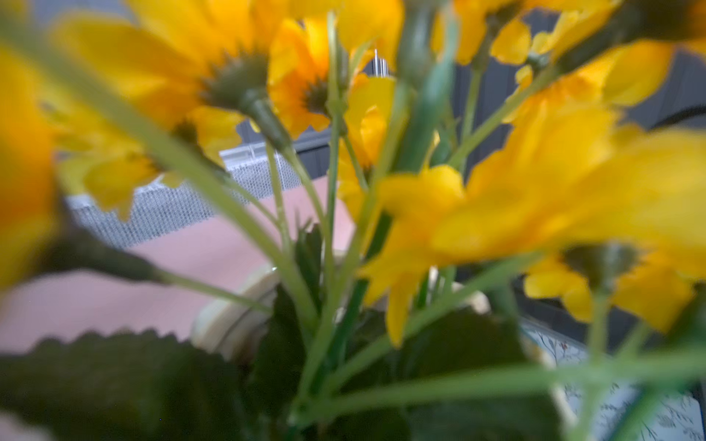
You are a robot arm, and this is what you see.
<question>Find the depth of the point at (355,406).
A: 5 cm B: 8 cm</question>
<answer>B</answer>
<question>Find the depth of the point at (390,419).
A: 2 cm B: 4 cm C: 9 cm</question>
<answer>C</answer>
<question>Find the depth of the point at (642,291).
A: 46 cm B: 9 cm C: 16 cm D: 27 cm</question>
<answer>B</answer>
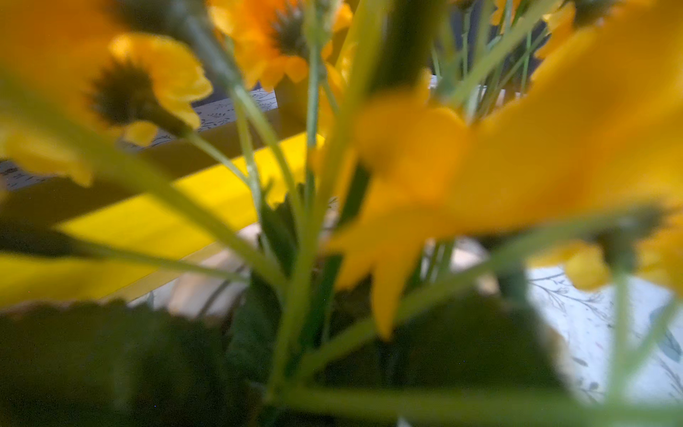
<question>Find the depth of the point at (468,375).
A: 5 cm B: 7 cm C: 4 cm D: 3 cm</question>
<answer>B</answer>
<question>Find the depth of the point at (463,394).
A: 5 cm B: 7 cm C: 2 cm D: 3 cm</question>
<answer>B</answer>
<question>Find the depth of the point at (469,333).
A: 14 cm B: 8 cm</question>
<answer>B</answer>
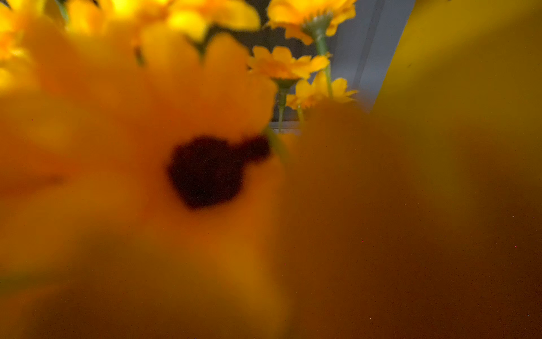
<question>Find the depth of the point at (370,56).
A: 18 cm B: 34 cm</question>
<answer>B</answer>
<question>Find the depth of the point at (353,278).
A: 11 cm B: 6 cm</question>
<answer>B</answer>
<question>Find the depth of the point at (399,313).
A: 4 cm B: 5 cm C: 13 cm D: 8 cm</question>
<answer>B</answer>
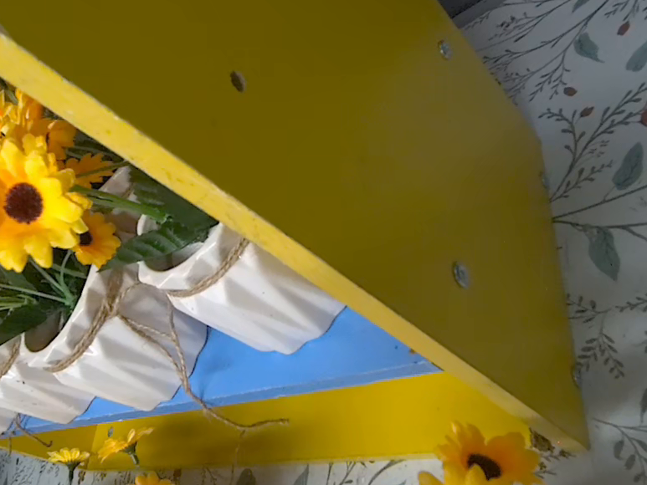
<question>Find the depth of the point at (624,59).
A: 41 cm B: 22 cm</question>
<answer>A</answer>
<question>Find the depth of the point at (490,363).
A: 38 cm B: 25 cm C: 56 cm D: 17 cm</question>
<answer>B</answer>
<question>Find the depth of the point at (315,378).
A: 27 cm B: 17 cm C: 45 cm</question>
<answer>A</answer>
